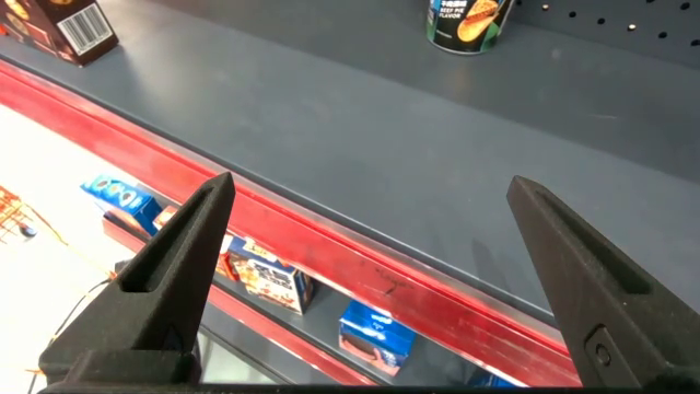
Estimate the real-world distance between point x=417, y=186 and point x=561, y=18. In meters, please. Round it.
Straight line: 0.24 m.

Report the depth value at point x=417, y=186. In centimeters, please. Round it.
I'd say 23 cm.

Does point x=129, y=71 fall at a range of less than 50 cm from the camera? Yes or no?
yes

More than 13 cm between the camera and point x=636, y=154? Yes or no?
yes

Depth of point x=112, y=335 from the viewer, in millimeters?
65 mm from the camera.

